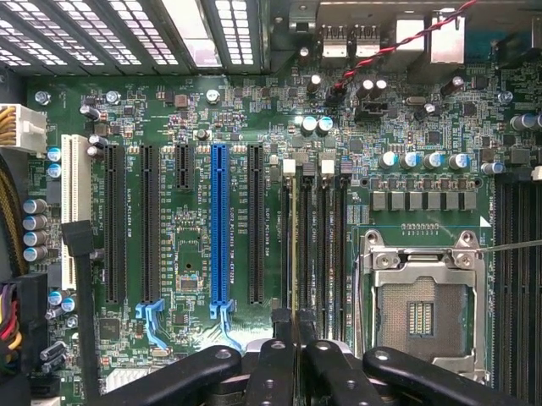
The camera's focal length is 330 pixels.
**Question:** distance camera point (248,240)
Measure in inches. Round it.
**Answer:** 8

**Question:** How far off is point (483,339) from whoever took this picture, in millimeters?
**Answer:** 192

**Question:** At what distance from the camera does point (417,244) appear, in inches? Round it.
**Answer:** 8

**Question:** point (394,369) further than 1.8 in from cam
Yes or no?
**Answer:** Yes

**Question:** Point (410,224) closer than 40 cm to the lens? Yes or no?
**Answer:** Yes

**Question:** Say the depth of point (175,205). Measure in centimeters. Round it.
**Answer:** 20

